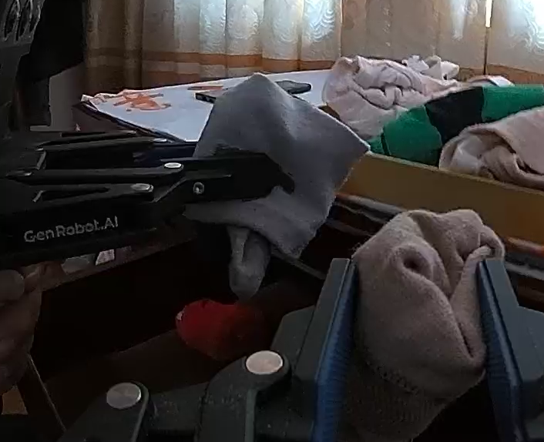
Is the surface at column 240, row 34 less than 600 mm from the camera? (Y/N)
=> N.
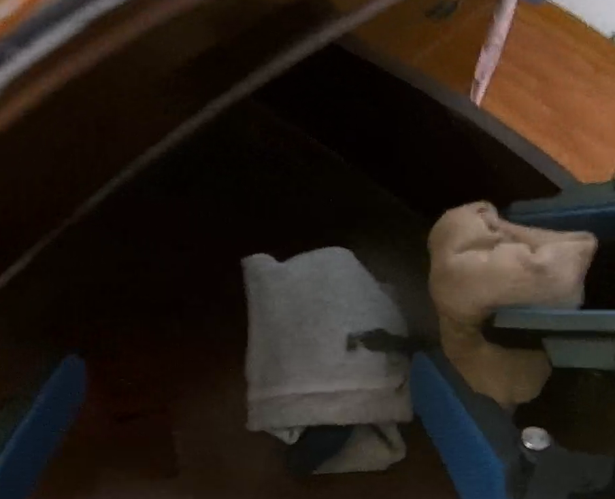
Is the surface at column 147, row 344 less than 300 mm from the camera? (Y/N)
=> Y.
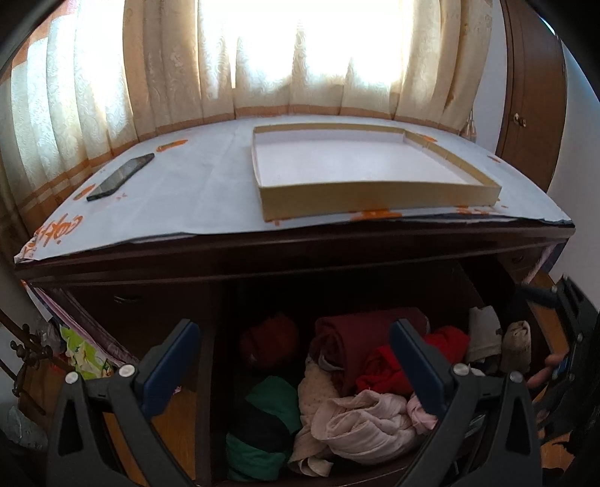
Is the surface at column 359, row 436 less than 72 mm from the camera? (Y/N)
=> N.
